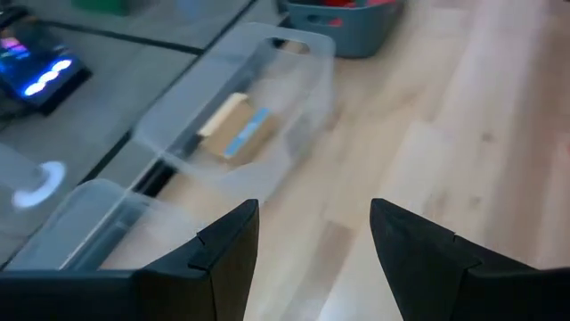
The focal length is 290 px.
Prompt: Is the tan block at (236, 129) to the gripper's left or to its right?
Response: left

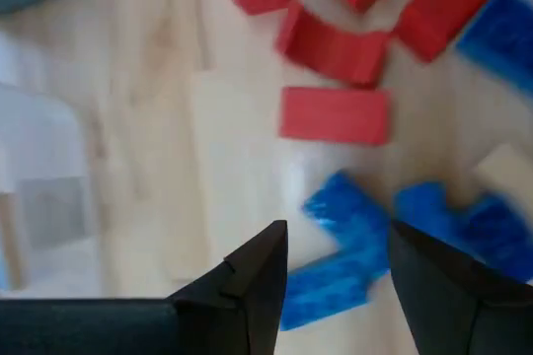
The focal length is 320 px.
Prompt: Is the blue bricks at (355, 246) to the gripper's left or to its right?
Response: right

